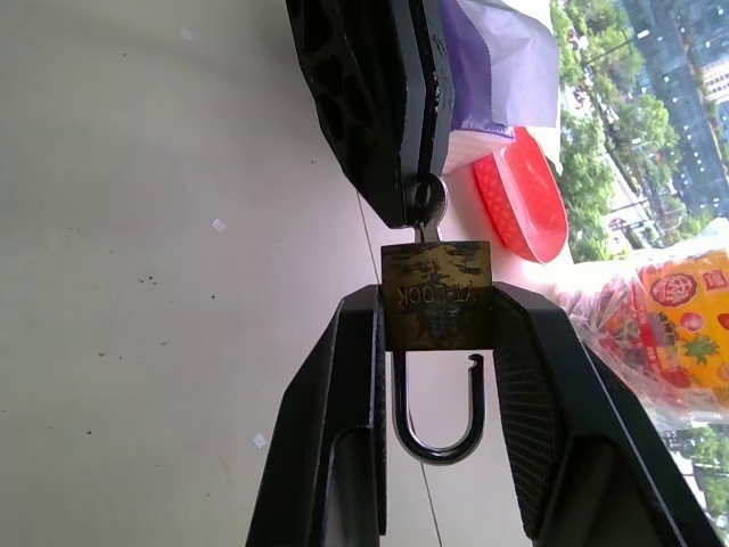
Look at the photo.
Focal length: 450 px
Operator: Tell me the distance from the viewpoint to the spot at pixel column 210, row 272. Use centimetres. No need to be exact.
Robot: 18 cm
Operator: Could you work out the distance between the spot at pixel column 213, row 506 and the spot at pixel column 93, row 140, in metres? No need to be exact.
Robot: 0.14 m
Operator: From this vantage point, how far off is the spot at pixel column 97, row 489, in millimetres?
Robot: 129 mm
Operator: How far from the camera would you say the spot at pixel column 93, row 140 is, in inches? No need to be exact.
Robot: 6 in
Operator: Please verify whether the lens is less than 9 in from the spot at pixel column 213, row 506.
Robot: yes
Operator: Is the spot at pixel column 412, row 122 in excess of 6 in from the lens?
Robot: no
